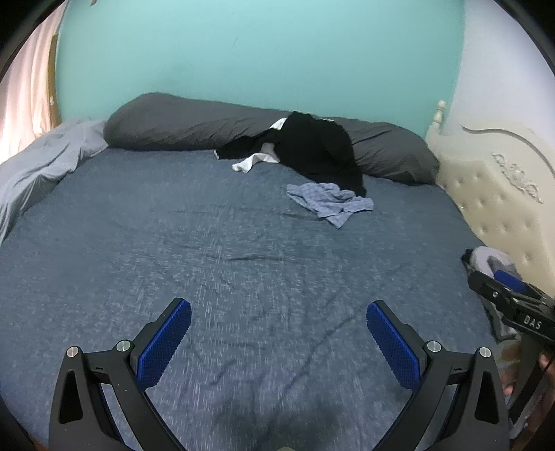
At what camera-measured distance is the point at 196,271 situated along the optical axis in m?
0.409

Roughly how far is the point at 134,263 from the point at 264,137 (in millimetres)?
673

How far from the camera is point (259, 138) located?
0.805 m

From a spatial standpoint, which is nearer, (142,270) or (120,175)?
(142,270)

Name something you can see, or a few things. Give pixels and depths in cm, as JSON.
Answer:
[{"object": "blue heathered bedsheet", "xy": [243, 243], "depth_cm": 49.3}]

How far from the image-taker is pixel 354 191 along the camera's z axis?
0.772 m

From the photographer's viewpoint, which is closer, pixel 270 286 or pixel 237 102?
pixel 270 286

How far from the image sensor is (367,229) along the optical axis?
2.075ft

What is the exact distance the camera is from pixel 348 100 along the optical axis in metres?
0.978

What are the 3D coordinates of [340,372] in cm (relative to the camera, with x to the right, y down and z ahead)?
(10.8, 23.5, 30.7)

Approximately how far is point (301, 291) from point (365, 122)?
3.315 feet

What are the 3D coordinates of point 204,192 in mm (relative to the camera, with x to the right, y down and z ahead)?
(-226, -136, 623)

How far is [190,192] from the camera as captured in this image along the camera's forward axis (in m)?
0.612

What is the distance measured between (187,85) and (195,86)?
0.051 metres

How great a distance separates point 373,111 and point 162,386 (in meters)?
1.439

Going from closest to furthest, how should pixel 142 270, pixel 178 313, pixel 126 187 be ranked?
pixel 178 313 < pixel 142 270 < pixel 126 187

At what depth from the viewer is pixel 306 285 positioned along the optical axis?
0.436 m

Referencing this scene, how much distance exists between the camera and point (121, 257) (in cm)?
38.5
